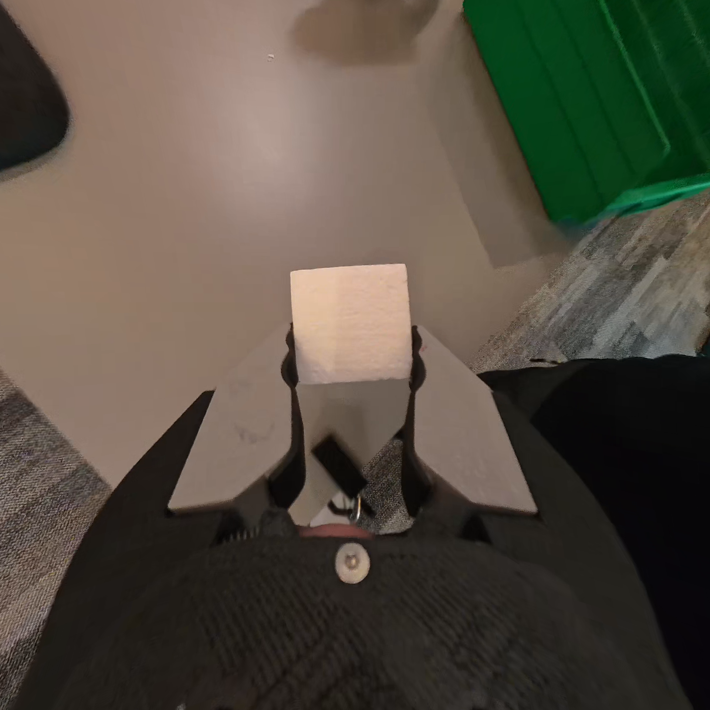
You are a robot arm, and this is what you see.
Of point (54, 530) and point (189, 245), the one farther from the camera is point (54, 530).
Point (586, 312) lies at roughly 143 centimeters from the camera.
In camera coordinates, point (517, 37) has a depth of 28 centimeters.
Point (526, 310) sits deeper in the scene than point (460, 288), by 105 centimeters.
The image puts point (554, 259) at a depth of 31 centimeters.
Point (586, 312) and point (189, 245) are 173 centimeters apart.
